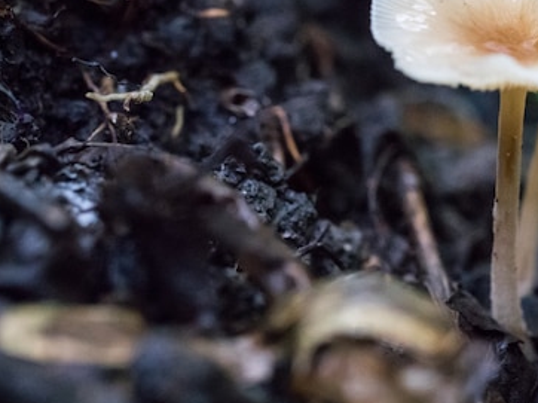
Looking at the small stick at pixel <422, 232> and the small tan mushroom at pixel <498, 57>, the one further back is the small stick.
Depth comparison of the mushroom stem at pixel <507, 213> and the surface at <115, 241>: the farther is the mushroom stem at pixel <507, 213>.
Checking the surface at <242, 57> against the surface at <69, 298>, the one with less depth is the surface at <69, 298>.
In this image, the depth of the surface at <67, 275> is roughly 11.1 centimetres.
distance from the mushroom stem at pixel <507, 213> to the small tan mushroom at pixel <498, 57> is roughly 2.2 centimetres
